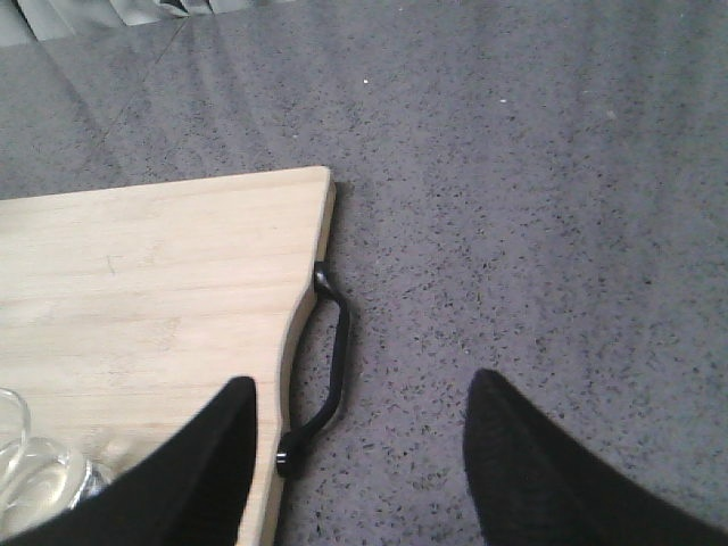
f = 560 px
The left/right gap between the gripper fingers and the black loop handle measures 31 millimeters left.
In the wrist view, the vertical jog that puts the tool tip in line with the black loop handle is 82 millimeters down.
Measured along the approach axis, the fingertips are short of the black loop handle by 90 millimeters.
